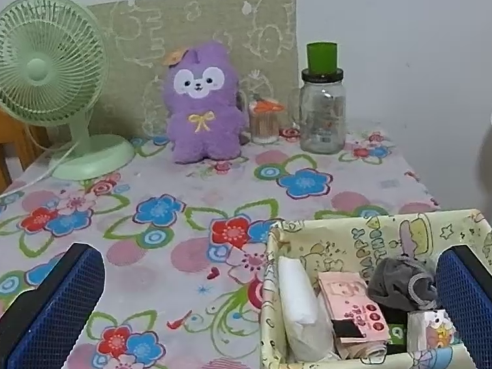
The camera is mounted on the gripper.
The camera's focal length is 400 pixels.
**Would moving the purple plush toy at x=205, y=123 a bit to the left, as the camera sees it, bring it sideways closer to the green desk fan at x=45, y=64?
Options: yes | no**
yes

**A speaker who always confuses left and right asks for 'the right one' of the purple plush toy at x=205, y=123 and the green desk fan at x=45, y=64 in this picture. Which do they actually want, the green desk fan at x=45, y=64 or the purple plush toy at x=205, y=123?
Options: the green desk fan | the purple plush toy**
the green desk fan

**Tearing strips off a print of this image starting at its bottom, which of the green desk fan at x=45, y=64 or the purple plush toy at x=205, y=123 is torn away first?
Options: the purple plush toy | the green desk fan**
the purple plush toy

